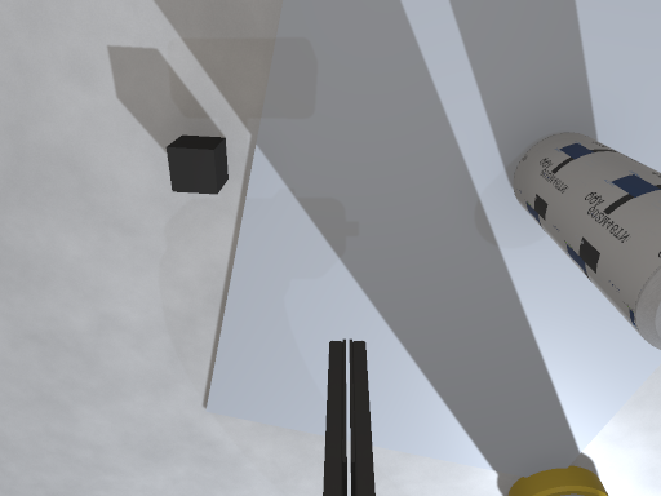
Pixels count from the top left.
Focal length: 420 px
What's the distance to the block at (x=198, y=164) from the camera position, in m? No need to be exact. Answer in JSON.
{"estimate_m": 0.24}

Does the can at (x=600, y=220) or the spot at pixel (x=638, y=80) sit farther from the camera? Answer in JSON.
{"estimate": "spot at pixel (x=638, y=80)"}

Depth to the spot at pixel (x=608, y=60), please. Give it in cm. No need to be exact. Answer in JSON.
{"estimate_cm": 23}

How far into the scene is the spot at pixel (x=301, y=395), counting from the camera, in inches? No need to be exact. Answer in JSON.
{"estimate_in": 14}

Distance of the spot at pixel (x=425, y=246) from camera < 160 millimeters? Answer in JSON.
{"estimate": false}

